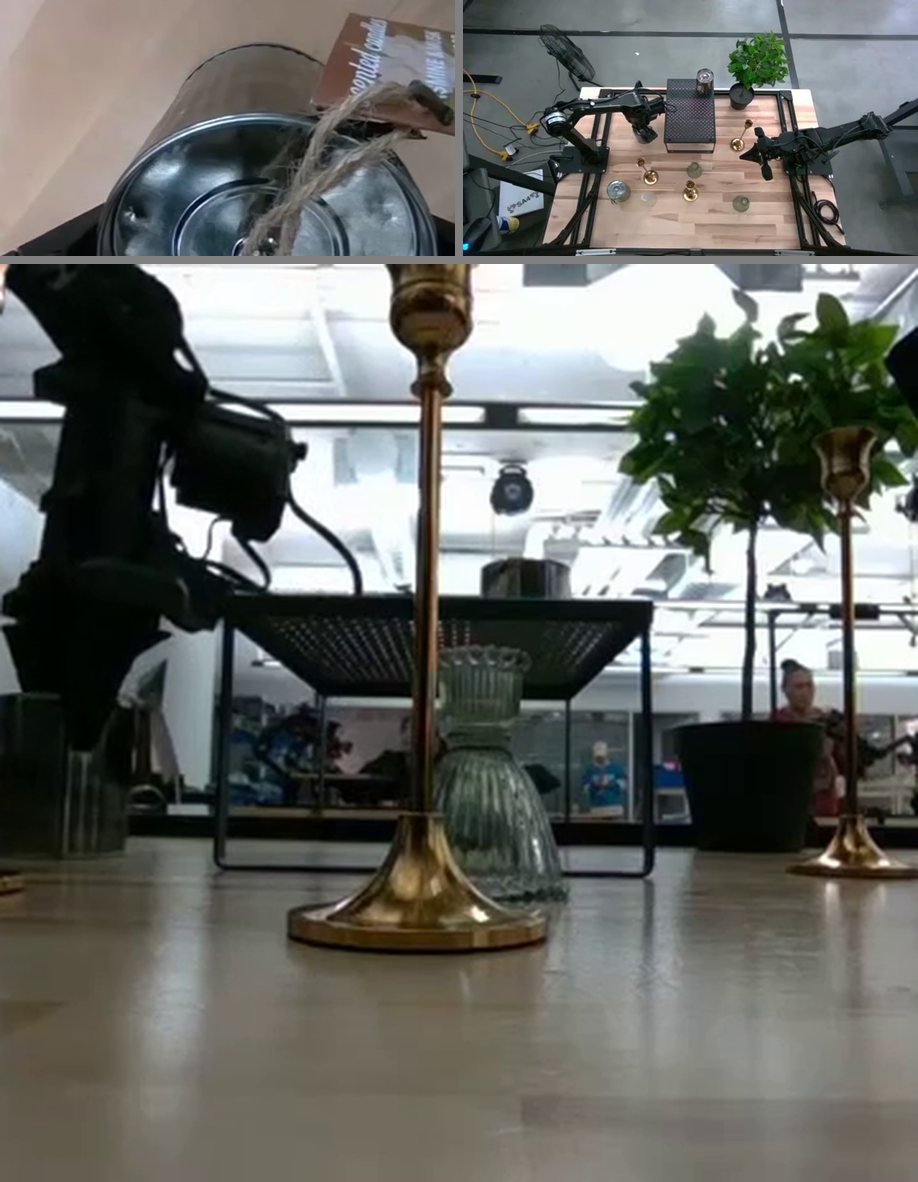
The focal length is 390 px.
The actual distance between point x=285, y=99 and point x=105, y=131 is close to 5.2 in.
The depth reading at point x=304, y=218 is 3.2 in.
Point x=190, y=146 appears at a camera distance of 3.2 in.
